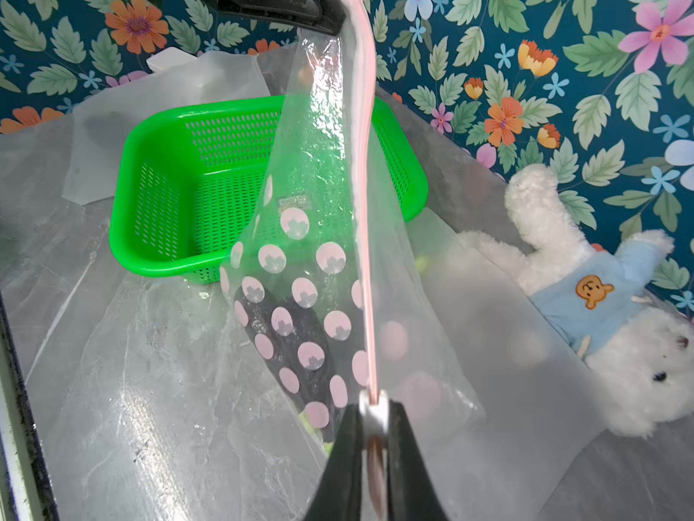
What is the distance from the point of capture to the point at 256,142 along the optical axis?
49.7cm

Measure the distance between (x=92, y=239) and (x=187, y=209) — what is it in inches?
5.44

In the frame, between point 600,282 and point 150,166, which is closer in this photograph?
point 600,282

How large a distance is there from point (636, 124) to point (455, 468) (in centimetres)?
45.3

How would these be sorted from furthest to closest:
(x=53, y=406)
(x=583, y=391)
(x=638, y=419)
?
(x=53, y=406) > (x=583, y=391) > (x=638, y=419)

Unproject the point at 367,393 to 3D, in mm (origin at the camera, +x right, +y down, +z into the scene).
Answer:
(6, 37, 87)

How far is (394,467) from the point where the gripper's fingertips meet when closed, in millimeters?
35

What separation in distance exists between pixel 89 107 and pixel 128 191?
1.062ft

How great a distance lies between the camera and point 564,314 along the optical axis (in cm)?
32.4

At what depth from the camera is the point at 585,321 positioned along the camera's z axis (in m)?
0.311

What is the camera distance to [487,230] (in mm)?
482

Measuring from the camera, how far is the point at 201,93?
57.4 cm

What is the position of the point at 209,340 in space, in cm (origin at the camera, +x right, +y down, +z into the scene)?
(-17.1, 9.3, 38.4)

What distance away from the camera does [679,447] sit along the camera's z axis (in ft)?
1.050

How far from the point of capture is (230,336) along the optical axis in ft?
1.267

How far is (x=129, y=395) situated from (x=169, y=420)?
2.25 inches

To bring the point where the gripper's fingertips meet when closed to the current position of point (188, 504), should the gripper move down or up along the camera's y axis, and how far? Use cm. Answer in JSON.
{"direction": "down", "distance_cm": 17.4}

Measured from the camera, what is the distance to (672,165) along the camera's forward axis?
0.337 m

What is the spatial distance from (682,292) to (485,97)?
0.408 meters

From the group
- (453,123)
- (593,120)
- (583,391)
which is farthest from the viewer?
(453,123)

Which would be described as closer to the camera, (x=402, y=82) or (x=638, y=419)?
(x=638, y=419)

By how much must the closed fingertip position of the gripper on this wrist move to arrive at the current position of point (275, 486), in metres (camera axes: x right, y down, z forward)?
(-0.079, 0.167, 0.213)

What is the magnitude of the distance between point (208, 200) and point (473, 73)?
495 millimetres

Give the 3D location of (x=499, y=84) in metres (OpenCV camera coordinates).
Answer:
(0.255, -0.274, 0.465)

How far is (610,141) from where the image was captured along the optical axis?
37.7 centimetres

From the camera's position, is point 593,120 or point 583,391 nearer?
point 583,391

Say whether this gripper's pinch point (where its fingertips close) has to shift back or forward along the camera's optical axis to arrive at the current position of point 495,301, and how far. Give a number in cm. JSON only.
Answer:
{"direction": "forward", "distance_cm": 25.3}
